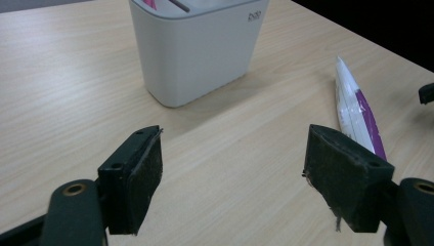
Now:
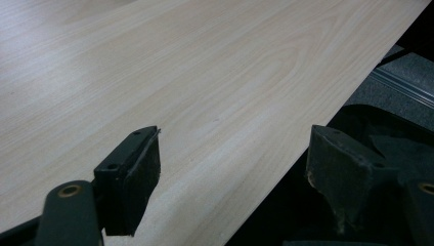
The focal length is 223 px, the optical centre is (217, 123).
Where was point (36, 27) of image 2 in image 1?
[96, 155]
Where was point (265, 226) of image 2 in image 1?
out of view
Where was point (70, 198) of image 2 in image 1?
on the gripper
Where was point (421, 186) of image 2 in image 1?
on the gripper
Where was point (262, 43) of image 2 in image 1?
[315, 208]
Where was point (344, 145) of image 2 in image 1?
on the gripper
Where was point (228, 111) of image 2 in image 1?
out of view
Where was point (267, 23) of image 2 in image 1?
hidden
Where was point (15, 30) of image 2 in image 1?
[77, 157]
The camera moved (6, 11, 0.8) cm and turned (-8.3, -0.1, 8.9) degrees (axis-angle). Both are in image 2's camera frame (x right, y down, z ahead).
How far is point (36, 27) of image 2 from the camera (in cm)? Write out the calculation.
In image 1: (96, 155)
Lens distortion: small
Corrected for the turn = (96, 155) rotated by (8.3, 0.1, -8.9) degrees = (102, 141)
Parallax in y = 141 - 27 = 114 px
Pixels from centre = 141 - 123 = 18 px
Depth = (focal length * move down - pixels from centre * move ahead) / parallax = (223 * 11 - 18 * 0.8) / 114 = (2453 - 14.4) / 114 = 2438.6 / 114 = 21.4 cm
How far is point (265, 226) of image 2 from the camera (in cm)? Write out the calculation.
In image 1: out of view, so can't triangulate
Depth ~ 12.4 cm
